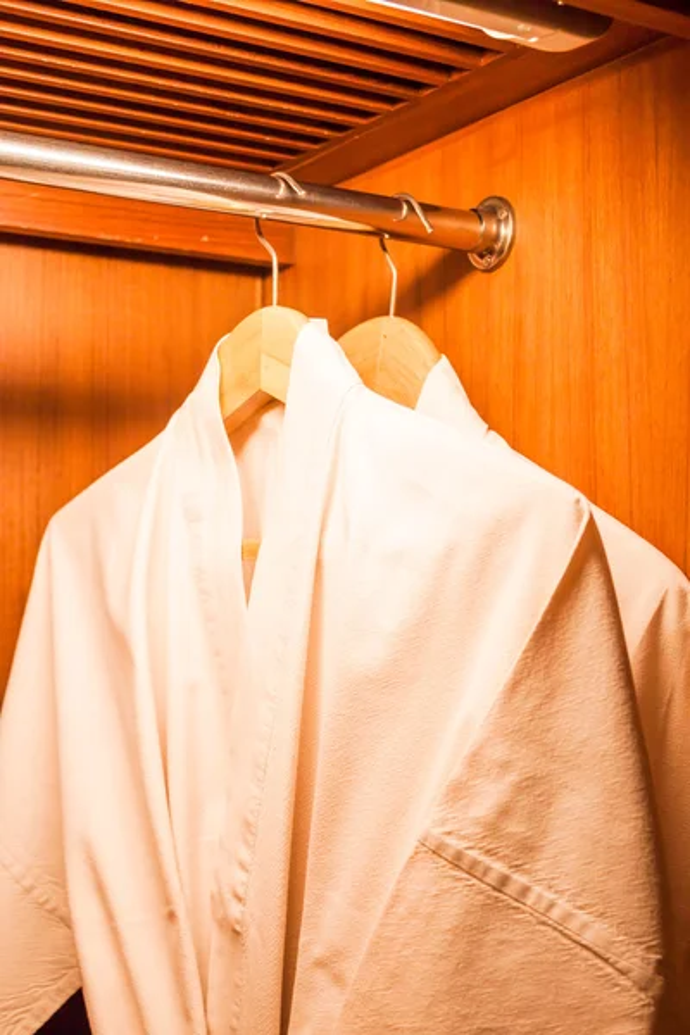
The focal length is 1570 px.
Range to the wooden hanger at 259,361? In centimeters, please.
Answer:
roughly 112.7 cm
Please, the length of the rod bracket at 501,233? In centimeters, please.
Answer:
roughly 5.7 cm
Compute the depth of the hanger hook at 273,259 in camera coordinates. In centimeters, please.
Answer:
roughly 110.2 cm
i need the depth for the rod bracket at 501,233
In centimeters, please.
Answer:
roughly 119.0 cm
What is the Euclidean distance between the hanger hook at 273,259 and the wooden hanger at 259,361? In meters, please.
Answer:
roughly 0.074 m
